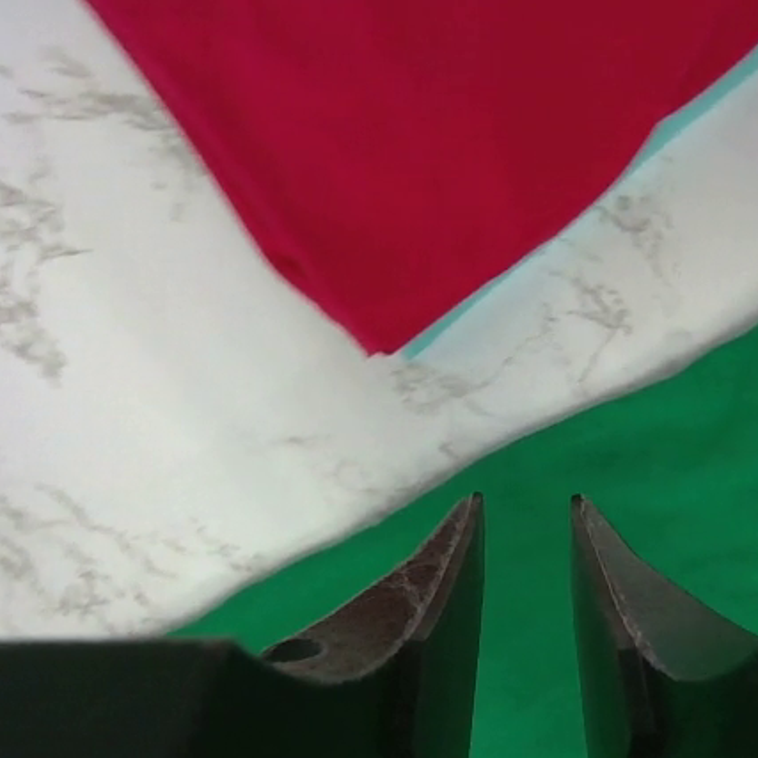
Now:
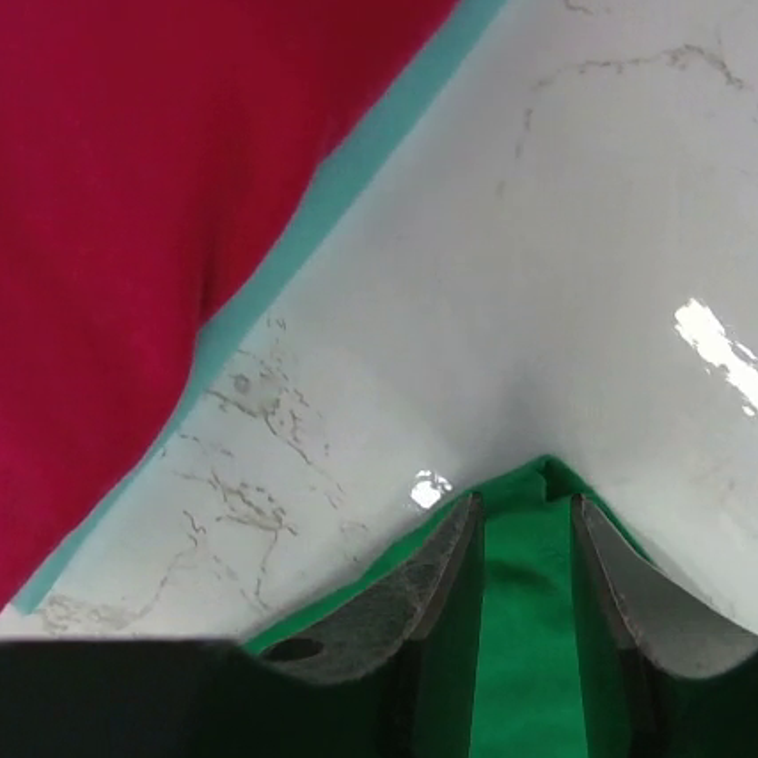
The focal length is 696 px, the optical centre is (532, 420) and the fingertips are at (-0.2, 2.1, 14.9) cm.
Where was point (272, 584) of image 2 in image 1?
[596, 375]
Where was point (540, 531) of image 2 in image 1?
out of view
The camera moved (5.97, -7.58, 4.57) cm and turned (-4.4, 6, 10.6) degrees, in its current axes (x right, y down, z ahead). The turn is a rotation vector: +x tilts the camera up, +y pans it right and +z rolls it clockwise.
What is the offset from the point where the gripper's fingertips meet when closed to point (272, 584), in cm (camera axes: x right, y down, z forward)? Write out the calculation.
Match in image 1: (596, 375)
Lens distortion: small
With the camera's turn undone = (596, 375) rotated by (4.4, -6, -10.6) degrees = (509, 317)
Shift in y = 317 - 584 = -267 px
Pixels from centre = 317 - 420 = -103 px
Depth = (focal length × move down - pixels from centre × move ahead) / shift = (696 × (-7.58) - (-103) × 4.57) / (-267) = (-5275.68 - (-470.71)) / (-267) = -4804.97 / (-267) = 18.0 cm
Right of the camera = (x - centre x) × depth / focal length = (272 - 532) × 18.0 / 696 = -6.7 cm
Down from the camera = (y - centre y) × depth / focal length = (584 - 420) × 18.0 / 696 = 4.2 cm
Offset = (right, down, depth) - fingertips = (-6.7, 4.2, 18.0) - (-0.2, 2.1, 14.9) = (-6.5, 2.1, 3.1) cm
Would closing now pinch that exact spot? no
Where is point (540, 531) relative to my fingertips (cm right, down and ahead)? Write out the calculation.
Match in image 1: out of view, so can't triangulate
Depth ≈ 16.4 cm
Right of the camera = (x - centre x) × depth / focal length = (540 - 532) × 16.4 / 696 = 0.2 cm
Down from the camera = (y - centre y) × depth / focal length = (531 - 420) × 16.4 / 696 = 2.6 cm
Offset = (right, down, depth) - fingertips = (0.2, 2.6, 16.4) - (-0.2, 2.1, 14.9) = (0.4, 0.5, 1.5) cm
Would closing now pinch that exact spot? maybe
